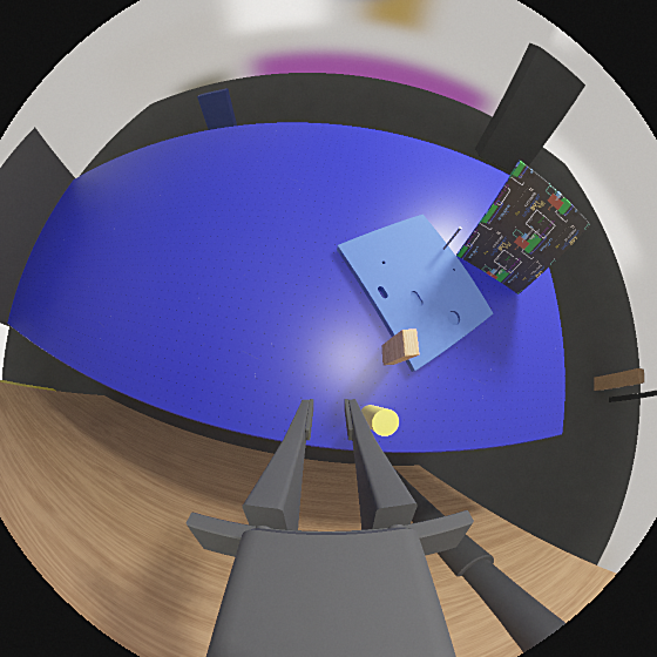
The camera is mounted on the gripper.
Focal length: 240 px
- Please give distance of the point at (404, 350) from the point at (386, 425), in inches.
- around 3.1 inches
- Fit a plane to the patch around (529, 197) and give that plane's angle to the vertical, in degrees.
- around 12 degrees
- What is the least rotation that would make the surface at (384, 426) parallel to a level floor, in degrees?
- around 0 degrees
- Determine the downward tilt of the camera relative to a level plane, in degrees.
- around 75 degrees
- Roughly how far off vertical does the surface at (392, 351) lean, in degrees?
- around 0 degrees
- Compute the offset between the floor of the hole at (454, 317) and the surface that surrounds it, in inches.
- around 0.2 inches
